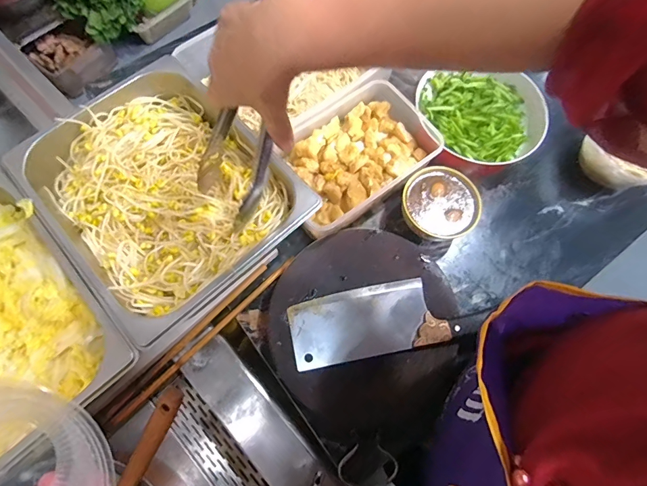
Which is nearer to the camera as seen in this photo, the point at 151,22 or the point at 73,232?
the point at 73,232

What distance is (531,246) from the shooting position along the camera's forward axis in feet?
2.023

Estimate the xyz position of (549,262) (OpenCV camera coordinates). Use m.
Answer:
(0.340, 0.029, 0.610)

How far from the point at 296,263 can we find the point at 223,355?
0.503ft

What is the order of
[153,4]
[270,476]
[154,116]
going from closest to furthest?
1. [270,476]
2. [154,116]
3. [153,4]

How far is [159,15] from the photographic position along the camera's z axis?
1.720 metres

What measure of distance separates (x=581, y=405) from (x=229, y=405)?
0.390 meters

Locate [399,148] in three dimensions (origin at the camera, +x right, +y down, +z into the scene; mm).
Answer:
(114, -141, 596)

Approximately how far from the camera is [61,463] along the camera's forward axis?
27.9cm

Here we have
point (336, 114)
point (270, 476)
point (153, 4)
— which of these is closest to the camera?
point (270, 476)

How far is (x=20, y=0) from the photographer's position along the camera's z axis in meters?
1.375

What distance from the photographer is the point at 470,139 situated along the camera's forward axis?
2.032 feet

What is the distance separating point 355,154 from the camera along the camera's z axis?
59.0 centimetres

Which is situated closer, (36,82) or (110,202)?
(110,202)

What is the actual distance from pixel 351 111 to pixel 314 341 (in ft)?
1.151

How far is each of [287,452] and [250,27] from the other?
0.448m

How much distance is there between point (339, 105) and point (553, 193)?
0.373 metres

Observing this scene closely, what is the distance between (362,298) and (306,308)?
73 millimetres

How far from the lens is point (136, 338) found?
402mm

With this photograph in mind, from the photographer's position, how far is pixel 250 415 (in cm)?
48.9

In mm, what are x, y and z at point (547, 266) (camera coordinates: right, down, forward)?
(335, 35, 607)

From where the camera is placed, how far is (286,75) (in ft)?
0.906

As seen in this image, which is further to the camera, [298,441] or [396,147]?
[396,147]
